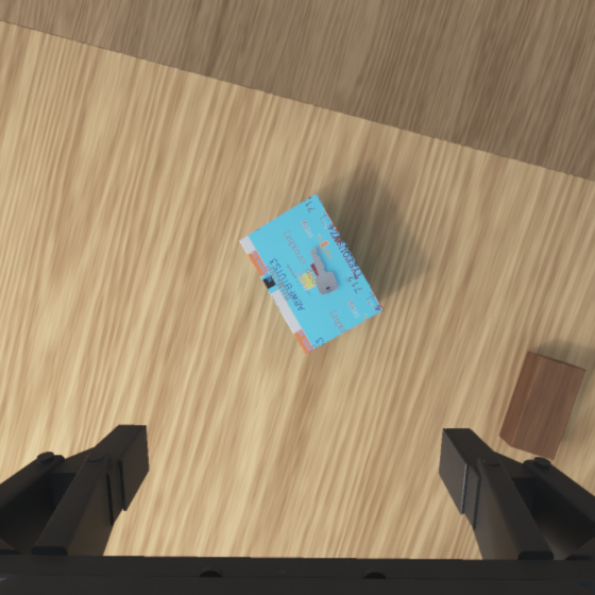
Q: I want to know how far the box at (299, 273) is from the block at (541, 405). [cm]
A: 29.3 centimetres
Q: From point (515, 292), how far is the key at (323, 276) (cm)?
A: 23.1 centimetres
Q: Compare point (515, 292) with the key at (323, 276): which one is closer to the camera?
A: The key at (323, 276)
